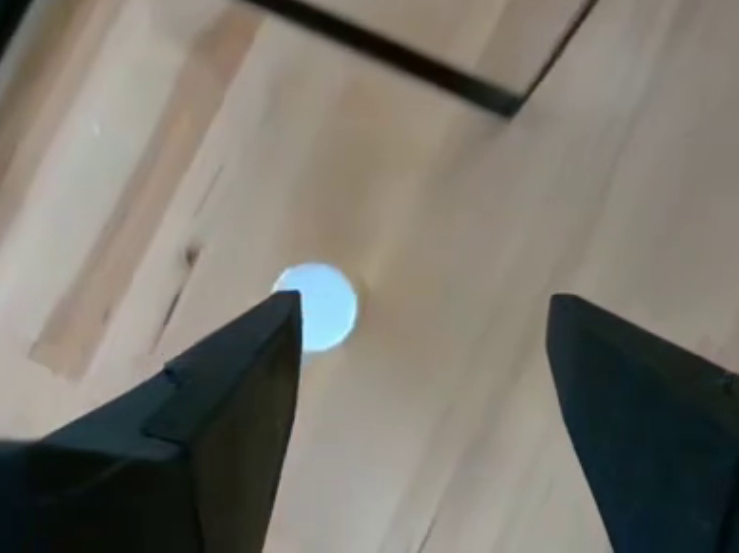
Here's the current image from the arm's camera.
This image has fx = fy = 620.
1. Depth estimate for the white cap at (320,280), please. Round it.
Roughly 25 cm from the viewpoint.
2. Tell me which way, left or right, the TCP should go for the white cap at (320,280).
Pretty sure it's left.
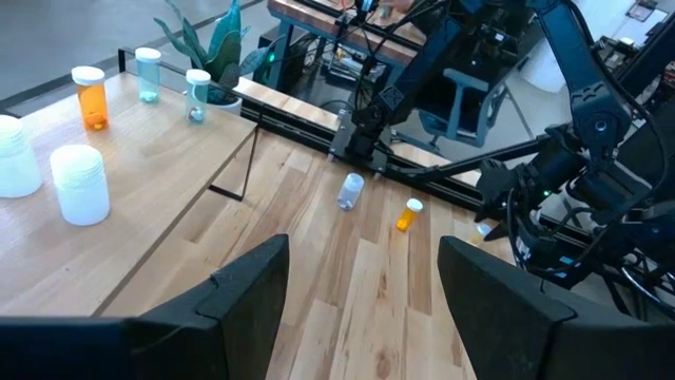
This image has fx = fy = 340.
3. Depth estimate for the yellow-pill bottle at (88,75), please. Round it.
Roughly 34 cm from the viewpoint.
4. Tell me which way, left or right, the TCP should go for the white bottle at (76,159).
Pretty sure it's left.
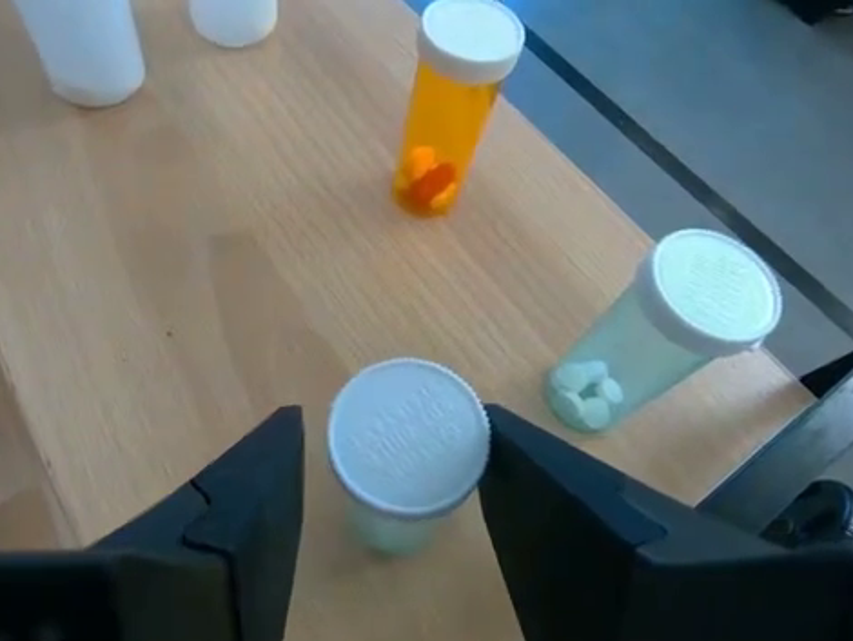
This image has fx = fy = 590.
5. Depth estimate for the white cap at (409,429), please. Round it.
Roughly 9 cm from the viewpoint.
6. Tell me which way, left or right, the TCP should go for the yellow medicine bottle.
Pretty sure it's right.
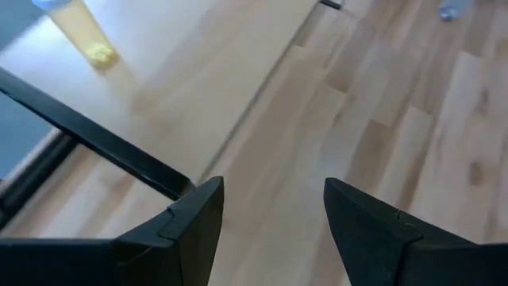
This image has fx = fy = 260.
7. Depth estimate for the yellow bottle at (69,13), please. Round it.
Roughly 16 cm from the viewpoint.
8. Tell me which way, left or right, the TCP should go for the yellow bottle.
Pretty sure it's left.
